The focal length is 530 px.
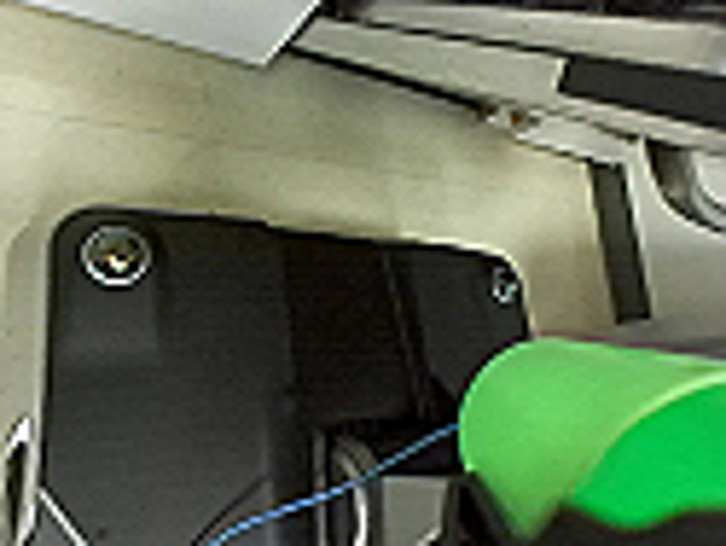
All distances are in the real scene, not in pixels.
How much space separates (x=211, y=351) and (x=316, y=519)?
0.19 metres

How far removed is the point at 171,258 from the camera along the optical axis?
0.54 meters

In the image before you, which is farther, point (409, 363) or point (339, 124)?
point (339, 124)

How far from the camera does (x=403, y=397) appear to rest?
0.67 m

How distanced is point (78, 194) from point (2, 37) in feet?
0.79

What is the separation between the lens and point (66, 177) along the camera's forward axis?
77.7 cm

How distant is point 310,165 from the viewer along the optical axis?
996 mm

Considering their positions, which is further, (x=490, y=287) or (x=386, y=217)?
(x=386, y=217)

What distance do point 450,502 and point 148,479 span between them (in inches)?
14.82

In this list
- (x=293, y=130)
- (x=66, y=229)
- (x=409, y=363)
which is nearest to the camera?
(x=66, y=229)

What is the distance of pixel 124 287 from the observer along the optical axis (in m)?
0.51

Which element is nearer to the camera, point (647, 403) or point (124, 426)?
point (647, 403)

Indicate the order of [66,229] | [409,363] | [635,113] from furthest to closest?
[409,363]
[66,229]
[635,113]

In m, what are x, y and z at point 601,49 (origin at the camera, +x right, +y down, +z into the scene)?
(0.188, -0.176, 0.403)

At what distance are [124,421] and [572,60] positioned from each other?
0.48 m

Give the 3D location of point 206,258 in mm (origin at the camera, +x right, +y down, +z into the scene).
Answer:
(-162, -15, 556)

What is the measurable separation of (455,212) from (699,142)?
2.802ft

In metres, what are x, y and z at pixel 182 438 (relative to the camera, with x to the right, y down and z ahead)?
(-0.163, 0.151, 0.491)

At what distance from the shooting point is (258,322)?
1.833 ft

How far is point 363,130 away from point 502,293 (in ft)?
1.58

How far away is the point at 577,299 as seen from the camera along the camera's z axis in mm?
1424

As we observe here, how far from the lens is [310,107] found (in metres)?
1.02

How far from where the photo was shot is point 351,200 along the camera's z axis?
103.5cm
